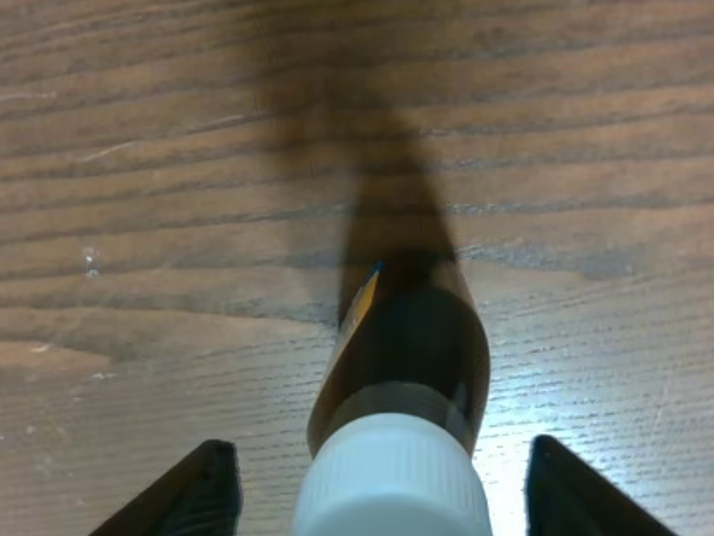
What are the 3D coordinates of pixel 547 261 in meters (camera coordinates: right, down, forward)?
(0.060, -0.002, 0.177)

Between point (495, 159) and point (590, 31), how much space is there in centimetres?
4.5

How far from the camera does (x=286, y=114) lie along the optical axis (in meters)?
0.17

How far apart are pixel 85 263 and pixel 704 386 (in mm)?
210

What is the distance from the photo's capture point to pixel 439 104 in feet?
0.55

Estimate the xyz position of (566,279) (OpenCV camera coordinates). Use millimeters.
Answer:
(67, 4, 178)

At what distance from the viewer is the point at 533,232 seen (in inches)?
6.91

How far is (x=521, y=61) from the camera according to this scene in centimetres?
16.4

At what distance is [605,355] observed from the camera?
0.18 m

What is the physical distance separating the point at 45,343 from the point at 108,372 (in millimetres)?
24

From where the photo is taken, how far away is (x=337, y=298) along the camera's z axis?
185 mm

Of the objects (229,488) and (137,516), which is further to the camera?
(229,488)

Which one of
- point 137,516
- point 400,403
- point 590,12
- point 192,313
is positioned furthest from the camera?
point 192,313

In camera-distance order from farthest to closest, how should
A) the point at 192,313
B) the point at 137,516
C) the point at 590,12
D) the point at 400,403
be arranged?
1. the point at 192,313
2. the point at 590,12
3. the point at 400,403
4. the point at 137,516

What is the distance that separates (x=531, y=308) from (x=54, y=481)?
18.5 centimetres

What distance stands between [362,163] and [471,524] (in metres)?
0.12

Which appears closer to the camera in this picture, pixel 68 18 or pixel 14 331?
pixel 68 18

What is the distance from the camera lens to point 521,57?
164 mm

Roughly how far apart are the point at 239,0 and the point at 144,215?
2.89 inches

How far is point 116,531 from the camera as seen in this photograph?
0.210 feet

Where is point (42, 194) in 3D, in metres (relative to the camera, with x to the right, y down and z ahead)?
(-0.104, -0.024, 0.186)

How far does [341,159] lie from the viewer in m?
0.17
